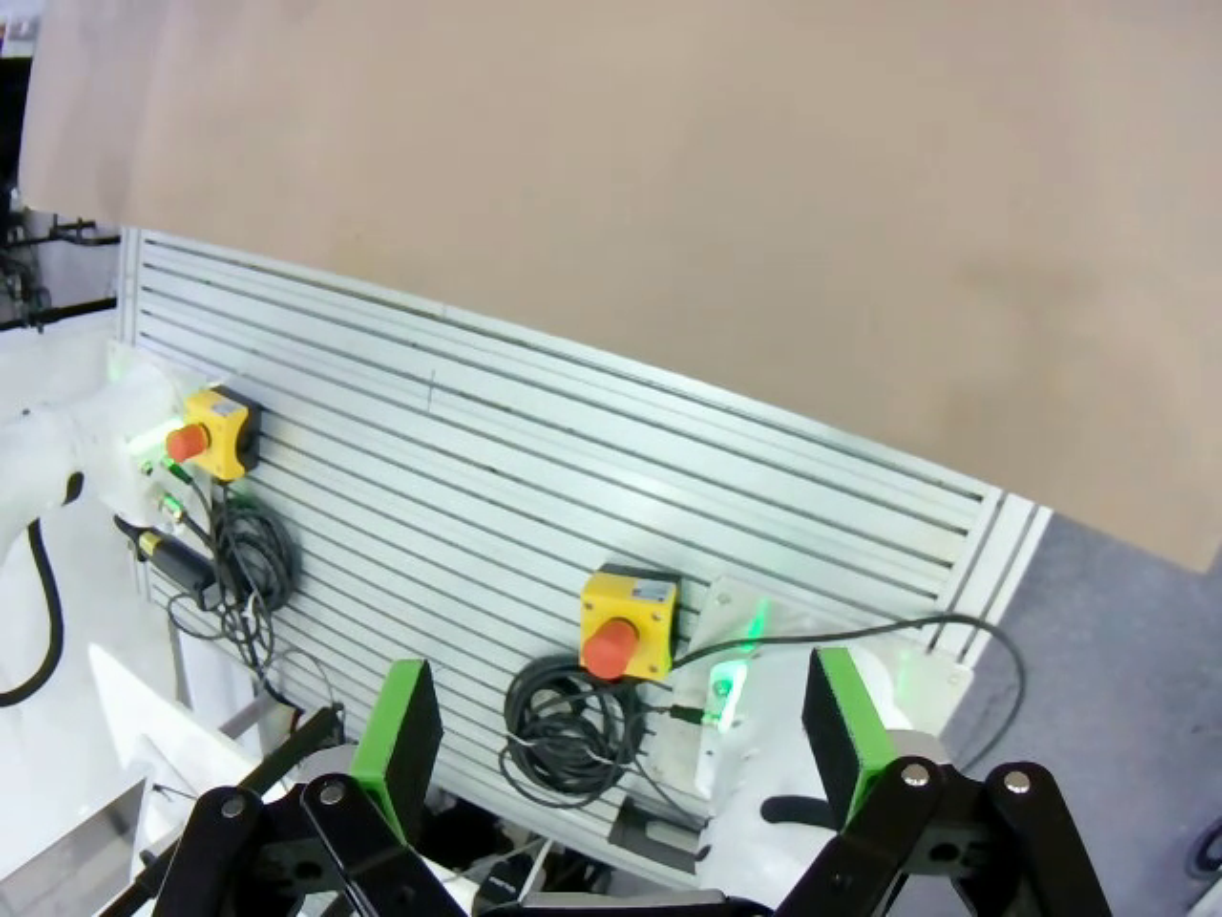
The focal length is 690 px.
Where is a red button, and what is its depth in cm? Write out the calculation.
Location: (608, 650)
Edges: (596, 673), (624, 621)
Apparent size = sqrt((624 - 596)^2 + (673 - 621)^2) = 59 px
Real size ≈ 4.7 cm
Depth = focal length * real size / apparent size = 690 * 4.7 / 59 = 55.0 cm
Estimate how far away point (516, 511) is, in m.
0.625
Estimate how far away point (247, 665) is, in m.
0.812
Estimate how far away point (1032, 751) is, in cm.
129.8
